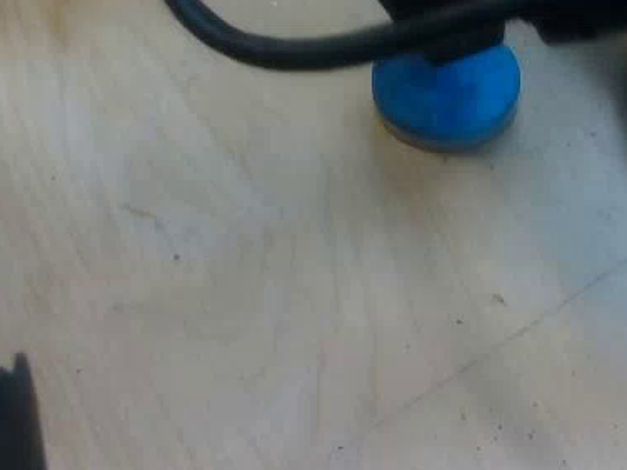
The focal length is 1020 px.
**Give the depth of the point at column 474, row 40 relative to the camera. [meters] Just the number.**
0.264

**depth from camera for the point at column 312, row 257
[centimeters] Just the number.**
31.4

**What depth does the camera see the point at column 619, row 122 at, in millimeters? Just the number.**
333

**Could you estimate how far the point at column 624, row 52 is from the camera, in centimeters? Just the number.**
35.2

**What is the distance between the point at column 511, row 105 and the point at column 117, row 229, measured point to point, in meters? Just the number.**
0.134

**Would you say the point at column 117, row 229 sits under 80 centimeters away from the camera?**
yep

